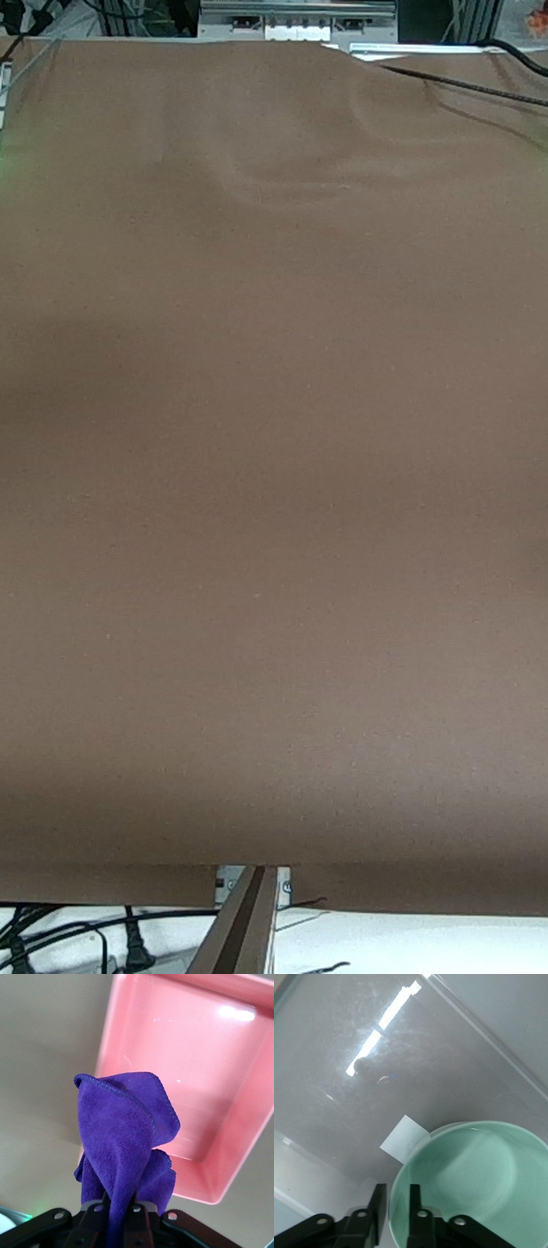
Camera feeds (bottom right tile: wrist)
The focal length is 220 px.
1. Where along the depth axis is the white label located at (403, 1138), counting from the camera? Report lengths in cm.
Somewhere near 18.2 centimeters.
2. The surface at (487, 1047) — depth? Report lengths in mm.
The camera is 171 millimeters from the surface at (487, 1047).
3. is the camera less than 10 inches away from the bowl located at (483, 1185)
yes
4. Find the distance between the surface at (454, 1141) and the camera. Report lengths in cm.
I'd say 18.4 centimeters.
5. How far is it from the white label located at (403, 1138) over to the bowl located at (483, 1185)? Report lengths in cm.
About 8.4 centimeters apart.
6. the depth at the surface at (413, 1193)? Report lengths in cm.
I'd estimate 14.5 centimeters.
